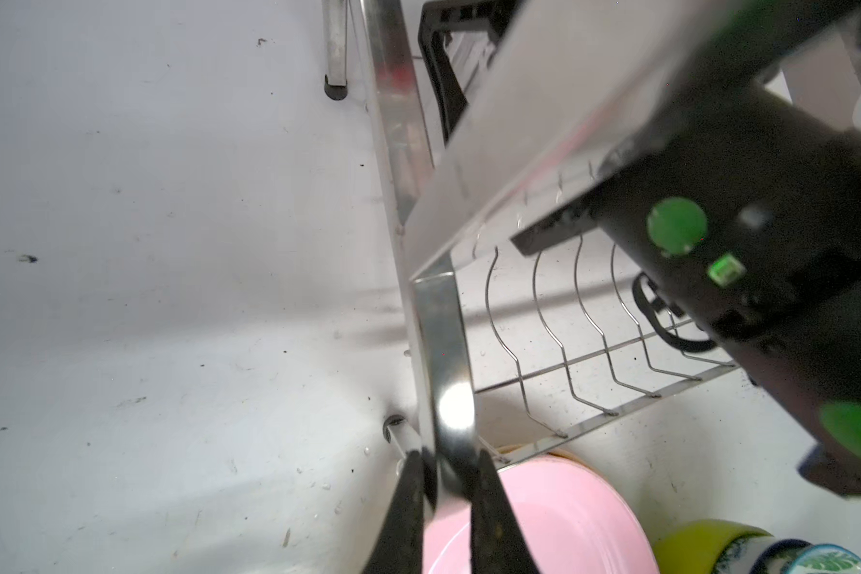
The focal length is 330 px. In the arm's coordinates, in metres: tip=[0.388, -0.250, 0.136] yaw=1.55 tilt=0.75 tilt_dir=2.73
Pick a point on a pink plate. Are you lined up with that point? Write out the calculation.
Pink plate: pixel (581, 530)
Spot straight below the gripper: (444, 465)
Error right in the image ≈ 0.133 m
Error up in the image ≈ -0.076 m
Image right, in the arm's axes = (cos(yaw), sin(yaw)) = (cos(1.55), sin(1.55)) = (0.021, 1.000)
Image up, in the arm's axes = (-sin(yaw), cos(yaw)) = (-1.000, 0.021)
Move = error right × image right + error up × image up = 0.133 × (0.021, 1.000) + (-0.076) × (-1.000, 0.021) = (0.079, 0.131) m
New position = tip + move = (0.388, -0.250) + (0.079, 0.131) = (0.467, -0.119) m
Distance to move = √(0.079² + 0.131²) = 0.153 m
Lined up (within 0.02 m)? 0.153 ≥ 0.02, so no
